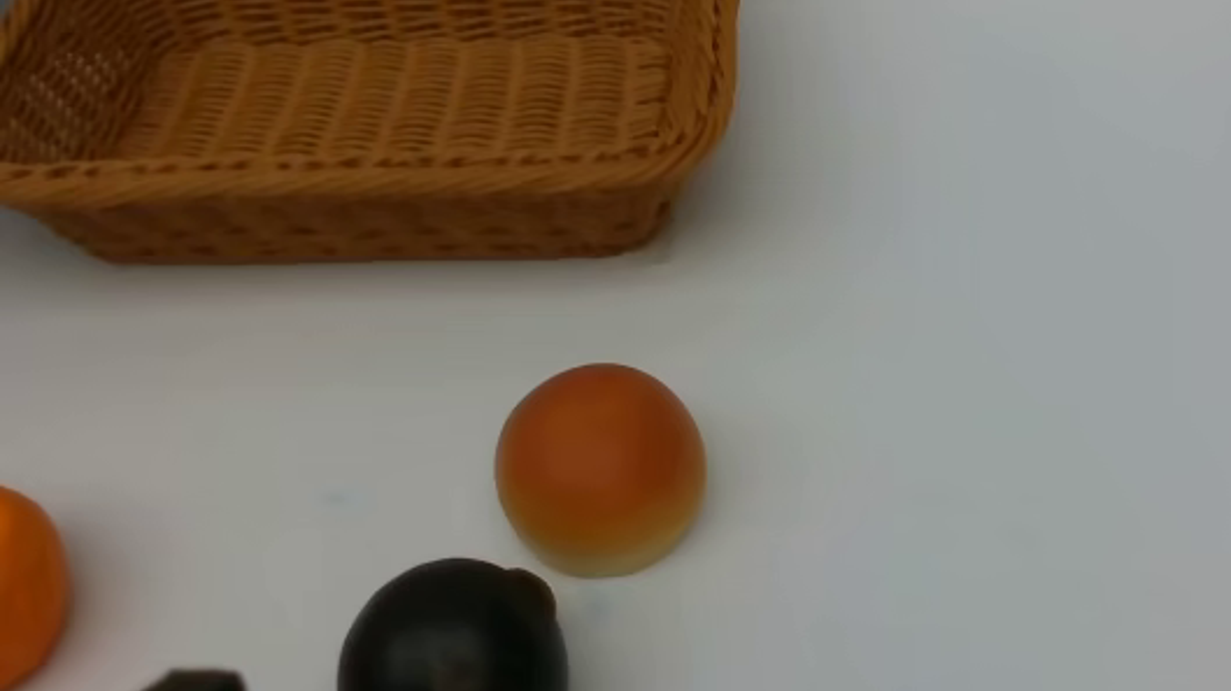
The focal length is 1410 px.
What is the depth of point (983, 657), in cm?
42.6
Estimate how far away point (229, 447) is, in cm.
49.1
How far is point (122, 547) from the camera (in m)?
0.465
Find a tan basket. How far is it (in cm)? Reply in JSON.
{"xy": [489, 75], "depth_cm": 64.9}
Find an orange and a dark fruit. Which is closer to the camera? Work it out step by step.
Orange: pixel (33, 564), depth: about 42.0 cm
Dark fruit: pixel (452, 680), depth: about 37.0 cm
Compare the depths: 37.0 < 42.0
Closer to the camera: dark fruit
